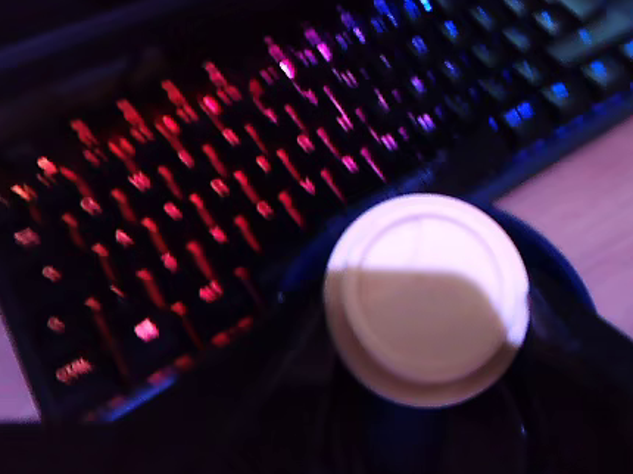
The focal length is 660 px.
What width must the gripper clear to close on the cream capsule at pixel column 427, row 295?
3.6cm.

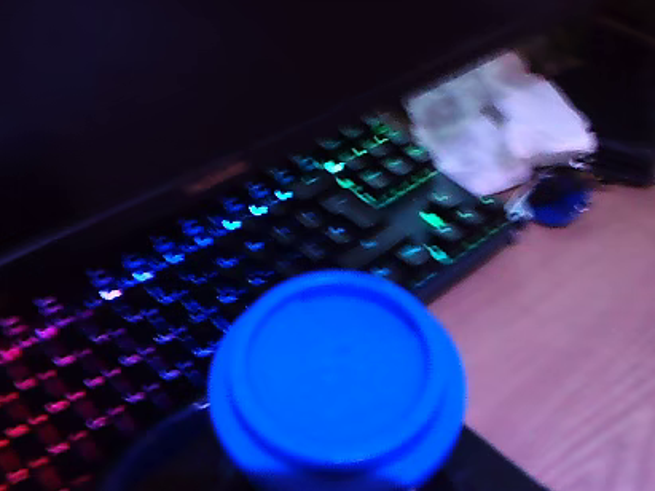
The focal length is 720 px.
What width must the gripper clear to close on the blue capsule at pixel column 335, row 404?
3.4cm.

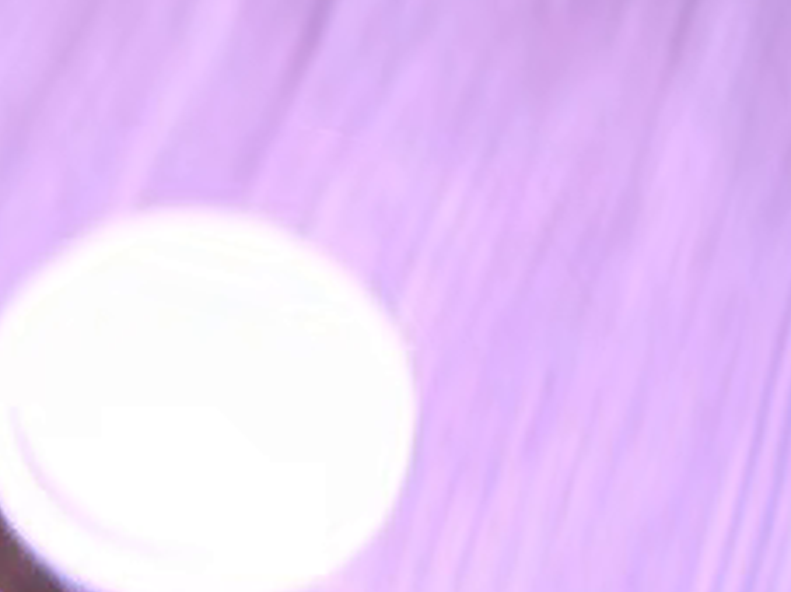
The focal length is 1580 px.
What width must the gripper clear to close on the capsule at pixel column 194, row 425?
3.8cm.

